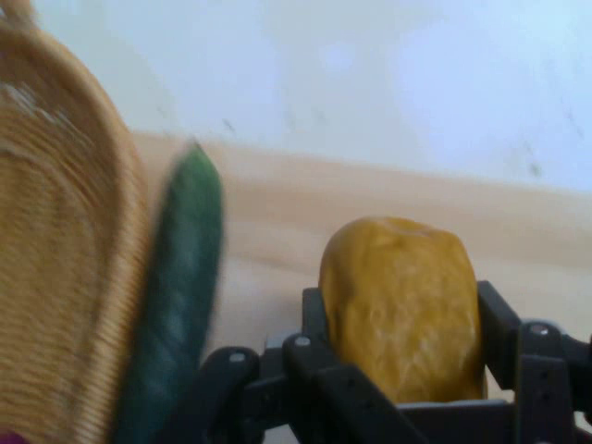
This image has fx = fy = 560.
Question: Estimate how far the spot at pixel <266, 171> lies from the yellow fruit at <402, 306> in the physical scene. [cm] Tell me briefly.
Answer: Best guess: 19.2 centimetres.

Question: Find the distance between the yellow fruit at <402, 306> and the camera. [cm] Tell me briefly.
Answer: It's about 15.4 centimetres away.

Question: camera to the spot at pixel <518, 167> distance pls
[cm] Tell me briefly.
Answer: It's roughly 34.1 centimetres from the lens.

Question: The spot at pixel <266, 171> farther than the spot at pixel <16, 18> by (cm)? Tell me briefly.
Answer: The spot at pixel <266, 171> is 5.5 centimetres farther back.

Question: distance camera the spot at pixel <129, 311>
[cm] Tell me briefly.
Answer: It's roughly 23.9 centimetres from the lens.

